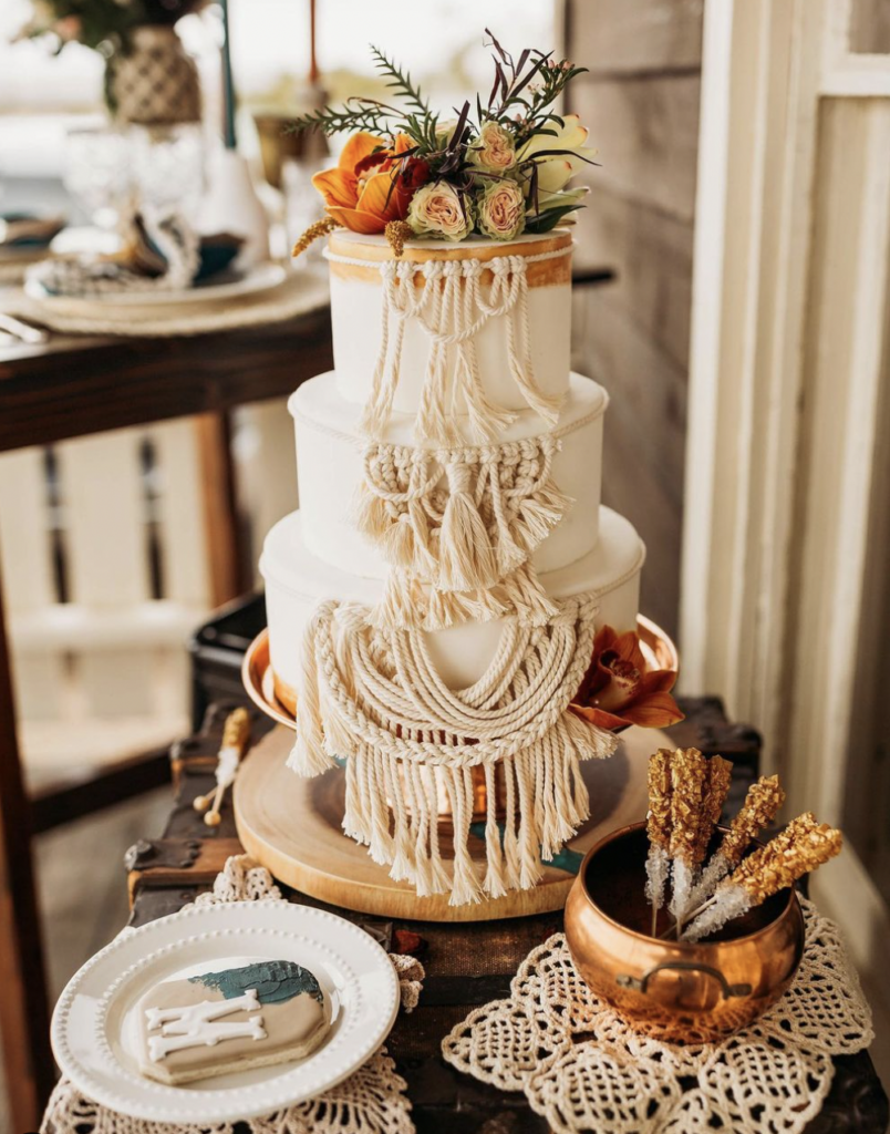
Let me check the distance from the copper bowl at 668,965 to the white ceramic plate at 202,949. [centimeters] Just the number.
28.2
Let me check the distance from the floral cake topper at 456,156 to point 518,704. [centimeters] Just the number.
32.3
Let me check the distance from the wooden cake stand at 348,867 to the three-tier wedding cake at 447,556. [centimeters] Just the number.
22.5
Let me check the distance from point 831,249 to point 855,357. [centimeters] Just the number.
8.7
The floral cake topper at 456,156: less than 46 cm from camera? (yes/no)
no
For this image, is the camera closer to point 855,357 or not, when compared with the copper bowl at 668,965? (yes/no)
no
